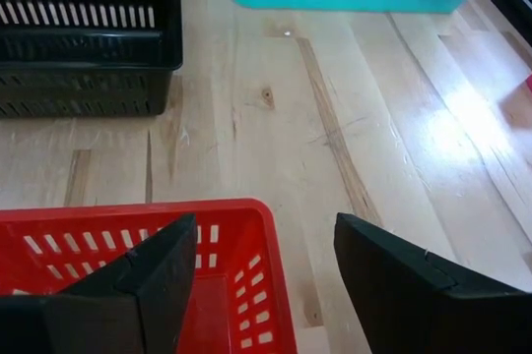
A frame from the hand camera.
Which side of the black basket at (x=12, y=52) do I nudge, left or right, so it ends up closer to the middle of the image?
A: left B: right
A: left
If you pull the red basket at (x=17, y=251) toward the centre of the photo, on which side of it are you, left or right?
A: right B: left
A: right
